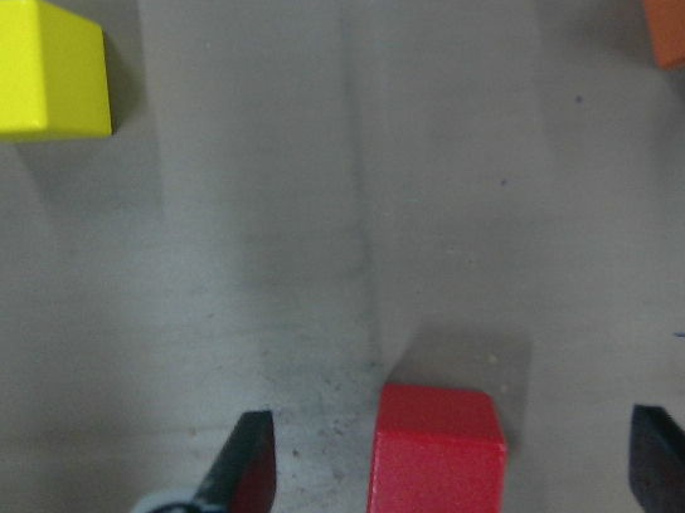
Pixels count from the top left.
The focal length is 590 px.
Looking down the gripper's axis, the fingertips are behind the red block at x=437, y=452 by 5.5 centimetres.
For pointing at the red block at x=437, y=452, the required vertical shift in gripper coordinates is down.
